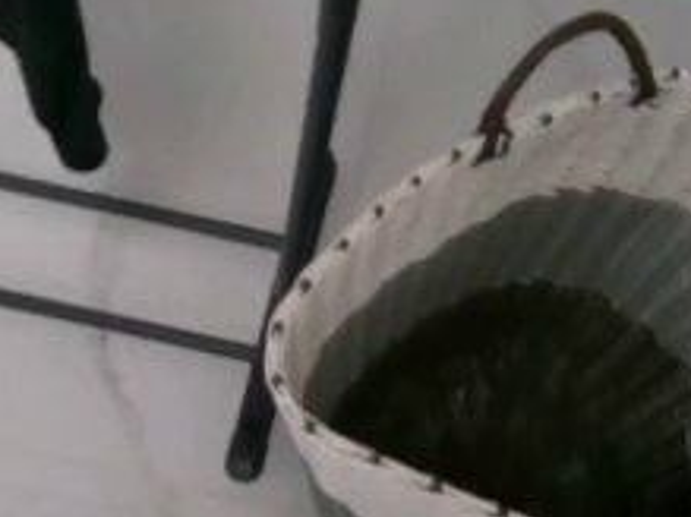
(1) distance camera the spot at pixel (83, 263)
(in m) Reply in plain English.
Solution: The spot at pixel (83, 263) has a depth from the camera of 1.146 m.
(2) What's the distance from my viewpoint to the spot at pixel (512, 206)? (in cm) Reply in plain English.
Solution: The z-distance from the camera to the spot at pixel (512, 206) is 89.3 cm.
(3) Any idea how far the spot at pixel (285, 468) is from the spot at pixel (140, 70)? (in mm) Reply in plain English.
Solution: distance from the spot at pixel (285, 468) to the spot at pixel (140, 70) is roughly 534 mm
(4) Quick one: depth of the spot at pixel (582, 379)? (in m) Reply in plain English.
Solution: Along the camera's viewing axis, the spot at pixel (582, 379) is 1.088 m out.
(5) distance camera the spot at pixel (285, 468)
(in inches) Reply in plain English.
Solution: The camera is separated from the spot at pixel (285, 468) by 42.0 in.
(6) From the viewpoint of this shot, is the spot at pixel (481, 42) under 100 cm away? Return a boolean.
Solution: False
